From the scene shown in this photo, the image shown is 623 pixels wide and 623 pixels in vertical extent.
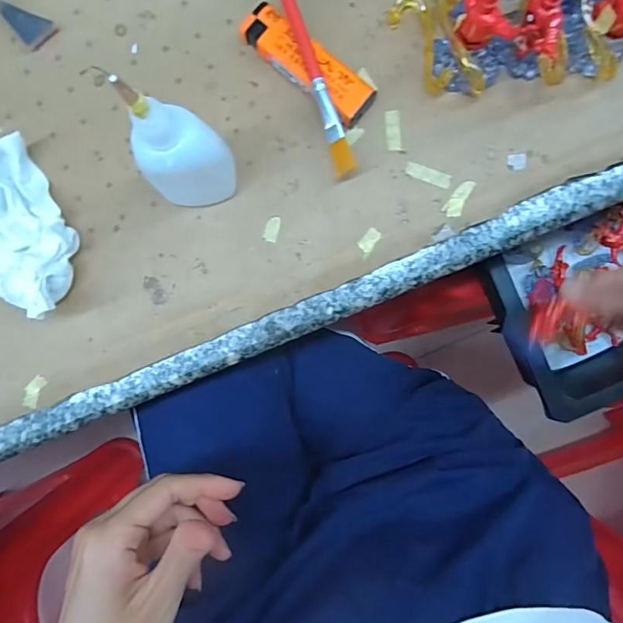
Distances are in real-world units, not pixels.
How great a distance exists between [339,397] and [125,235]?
0.739 feet

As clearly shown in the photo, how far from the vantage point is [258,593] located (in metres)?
0.34

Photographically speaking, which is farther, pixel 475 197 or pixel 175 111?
pixel 475 197

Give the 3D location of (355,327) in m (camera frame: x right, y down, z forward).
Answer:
(0.100, 0.039, 1.028)

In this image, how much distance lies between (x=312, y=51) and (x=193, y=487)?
9.91 inches

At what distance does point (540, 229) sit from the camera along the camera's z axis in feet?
0.89

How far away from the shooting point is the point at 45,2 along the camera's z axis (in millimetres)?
271

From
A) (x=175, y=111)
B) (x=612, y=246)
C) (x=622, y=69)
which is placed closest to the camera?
(x=175, y=111)

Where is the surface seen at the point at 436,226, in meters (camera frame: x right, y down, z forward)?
(0.071, -0.048, 0.261)

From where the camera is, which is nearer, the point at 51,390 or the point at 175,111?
the point at 175,111

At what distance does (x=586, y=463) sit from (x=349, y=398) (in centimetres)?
72.1

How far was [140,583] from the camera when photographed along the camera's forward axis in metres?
0.23

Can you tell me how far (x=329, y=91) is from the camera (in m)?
0.25

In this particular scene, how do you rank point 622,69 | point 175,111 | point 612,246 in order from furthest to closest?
point 612,246
point 622,69
point 175,111

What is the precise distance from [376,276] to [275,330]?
69mm

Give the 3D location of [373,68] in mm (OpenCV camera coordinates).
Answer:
(35, -137, 264)

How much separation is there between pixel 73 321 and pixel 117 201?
0.243ft

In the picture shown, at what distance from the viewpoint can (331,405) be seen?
0.40m

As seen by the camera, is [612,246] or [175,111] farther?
[612,246]

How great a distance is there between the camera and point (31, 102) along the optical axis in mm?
271

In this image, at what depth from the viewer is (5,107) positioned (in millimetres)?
271

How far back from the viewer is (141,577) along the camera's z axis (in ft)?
0.75

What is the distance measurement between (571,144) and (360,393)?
244mm
